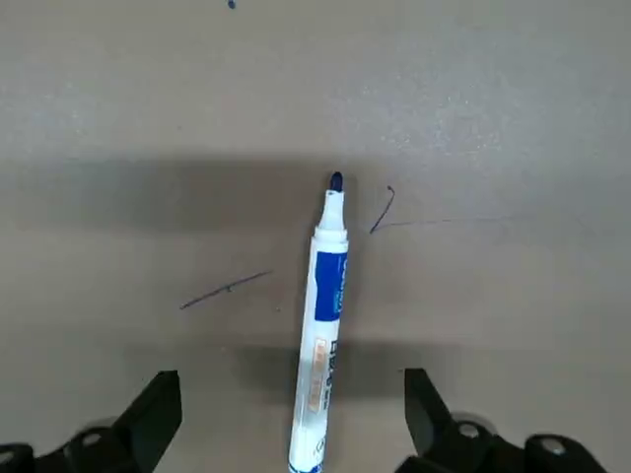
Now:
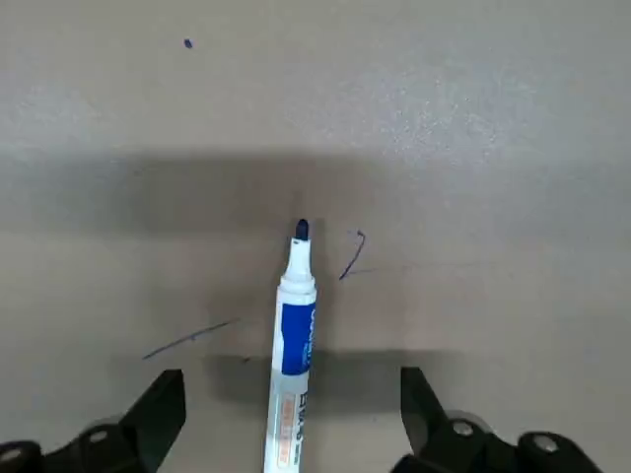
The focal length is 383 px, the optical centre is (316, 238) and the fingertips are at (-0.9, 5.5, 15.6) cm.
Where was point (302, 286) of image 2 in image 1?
[336, 235]
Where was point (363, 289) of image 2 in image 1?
[392, 242]
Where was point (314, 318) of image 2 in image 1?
[345, 268]
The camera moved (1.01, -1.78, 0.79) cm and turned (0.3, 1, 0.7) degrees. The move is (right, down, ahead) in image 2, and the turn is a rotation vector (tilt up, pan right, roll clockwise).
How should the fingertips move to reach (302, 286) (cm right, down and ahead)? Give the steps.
In image 1: (336, 235)
Lens distortion: small
With the camera's turn undone = (336, 235) rotated by (-0.3, -1, -0.7) degrees = (329, 237)
Parallax in y = 237 - 286 = -49 px
Pixels from centre = 237 - 238 = -1 px
Depth = (focal length × move down - pixels from centre × move ahead) / parallax = (383 × (-1.78) - (-1) × 0.79) / (-49) = (-681.74 - (-0.79)) / (-49) = -680.95 / (-49) = 13.9 cm
Right of the camera = (x - centre x) × depth / focal length = (302 - 316) × 13.9 / 383 = -0.5 cm
Down from the camera = (y - centre y) × depth / focal length = (286 - 238) × 13.9 / 383 = 1.7 cm
Offset = (right, down, depth) - fingertips = (-0.5, 1.7, 13.9) - (-0.9, 5.5, 15.6) = (0.4, -3.8, -1.7) cm
Between the fingers? no
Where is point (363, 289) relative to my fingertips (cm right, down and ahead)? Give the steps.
In image 1: (392, 242)
Lens distortion: small
With the camera's turn undone = (392, 242) rotated by (-0.3, -1, -0.7) degrees = (385, 243)
Parallax in y = 243 - 289 = -46 px
Pixels from centre = 243 - 238 = 5 px
Depth = (focal length × move down - pixels from centre × move ahead) / parallax = (383 × (-1.78) - 5 × 0.79) / (-46) = (-681.74 - 3.95) / (-46) = -685.69 / (-46) = 14.9 cm
Right of the camera = (x - centre x) × depth / focal length = (363 - 316) × 14.9 / 383 = 1.8 cm
Down from the camera = (y - centre y) × depth / focal length = (289 - 238) × 14.9 / 383 = 2.0 cm
Offset = (right, down, depth) - fingertips = (1.8, 2.0, 14.9) - (-0.9, 5.5, 15.6) = (2.7, -3.5, -0.7) cm
Between the fingers? no
